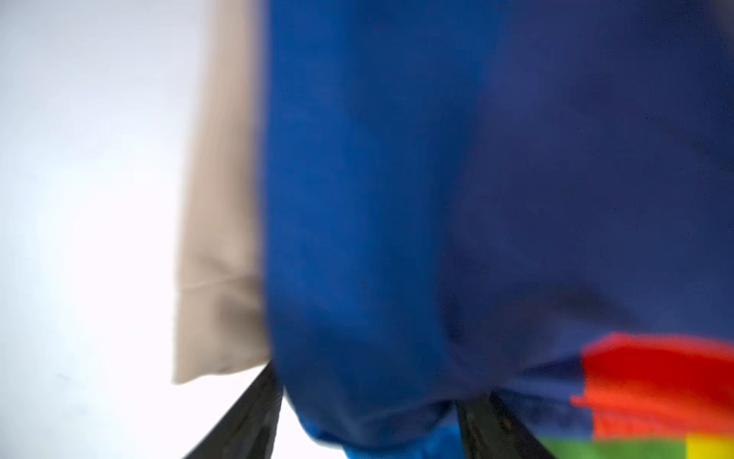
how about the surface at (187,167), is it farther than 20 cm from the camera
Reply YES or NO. NO
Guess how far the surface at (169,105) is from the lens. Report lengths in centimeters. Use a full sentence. From the lens, the surface at (169,105) is about 8.9 cm away.
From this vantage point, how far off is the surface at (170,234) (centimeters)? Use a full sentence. The surface at (170,234) sits 9.5 cm from the camera.
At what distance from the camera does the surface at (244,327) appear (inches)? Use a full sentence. The surface at (244,327) has a depth from the camera of 3.8 in.
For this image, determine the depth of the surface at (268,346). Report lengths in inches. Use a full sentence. The camera is separated from the surface at (268,346) by 3.8 in.
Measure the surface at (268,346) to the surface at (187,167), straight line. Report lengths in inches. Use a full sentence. Between the surface at (268,346) and the surface at (187,167), the distance is 2.7 in.
